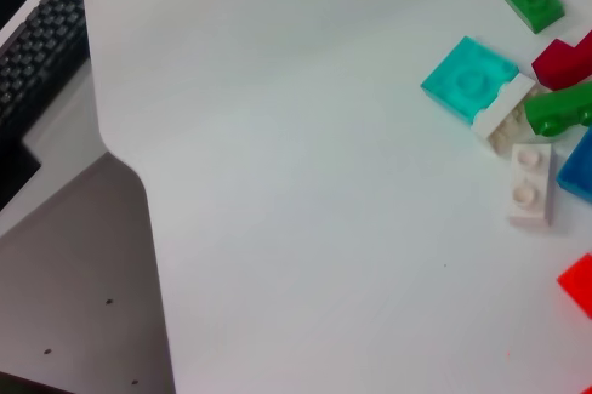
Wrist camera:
Query: Depth comparison between the white block at column 530, row 164 and the keyboard: which is farther?
Result: The keyboard.
Query: check: width of the white block at column 530, row 164 < 3.3 cm?
Result: Yes.
Query: What is the length of the white block at column 530, row 164 at its widest or tallest, whichever is longer?
Result: 3.3 cm.
Query: So how far away from us is the red square block at column 587, row 281 in this picture?
Result: 26.2 cm.
